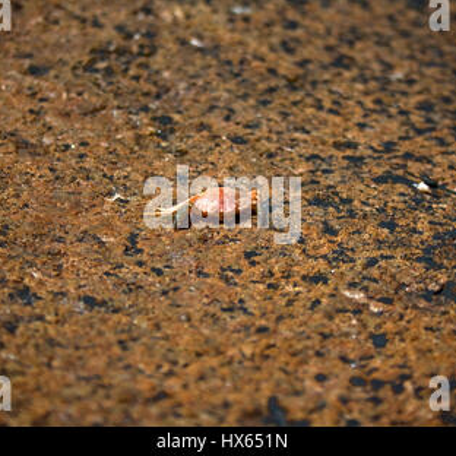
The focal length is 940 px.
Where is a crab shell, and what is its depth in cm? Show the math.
Pixel: (222, 202)
Opposite edges: (190, 202), (256, 200)
Span in pixels = sqrt((256 - 190)^2 + (202 - 200)^2) = 66 px
Actual span: about 5.5 cm
Depth = focal length * actual span / span in pixels = 940 * 5.5 / 66 = 78.3 cm
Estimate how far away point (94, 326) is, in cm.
69.6
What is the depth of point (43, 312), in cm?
70.1
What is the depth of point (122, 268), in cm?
73.9
